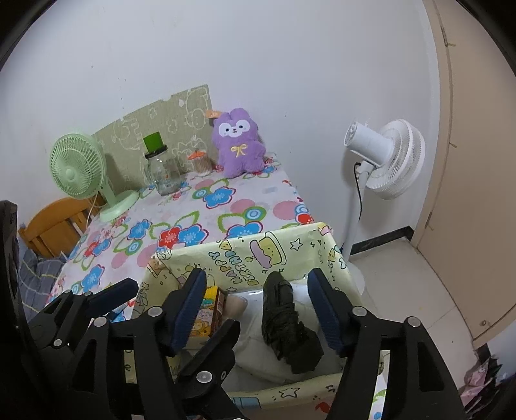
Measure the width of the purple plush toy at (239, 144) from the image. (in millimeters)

approx. 133 mm

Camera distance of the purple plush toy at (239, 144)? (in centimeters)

approx. 51.0 cm

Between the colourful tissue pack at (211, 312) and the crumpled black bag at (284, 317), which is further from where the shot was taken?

the colourful tissue pack

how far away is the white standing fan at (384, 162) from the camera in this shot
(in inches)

approx. 20.2 in

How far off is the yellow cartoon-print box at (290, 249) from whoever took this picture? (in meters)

approx. 0.203 m

